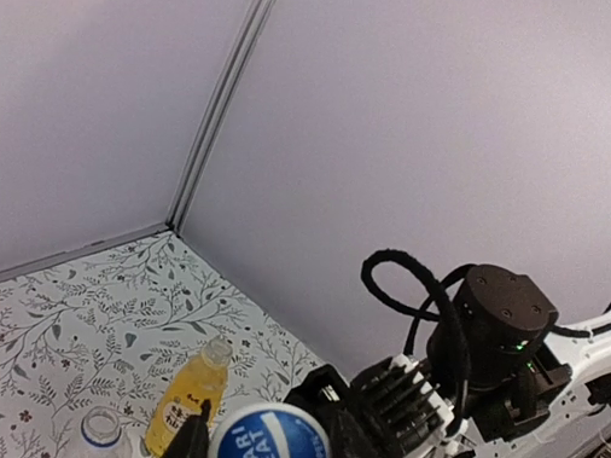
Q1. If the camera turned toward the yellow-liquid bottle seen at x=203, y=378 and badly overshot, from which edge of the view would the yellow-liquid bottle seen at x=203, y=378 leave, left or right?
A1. Right.

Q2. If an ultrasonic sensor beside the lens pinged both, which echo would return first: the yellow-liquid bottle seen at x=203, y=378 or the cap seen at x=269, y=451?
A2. The cap.

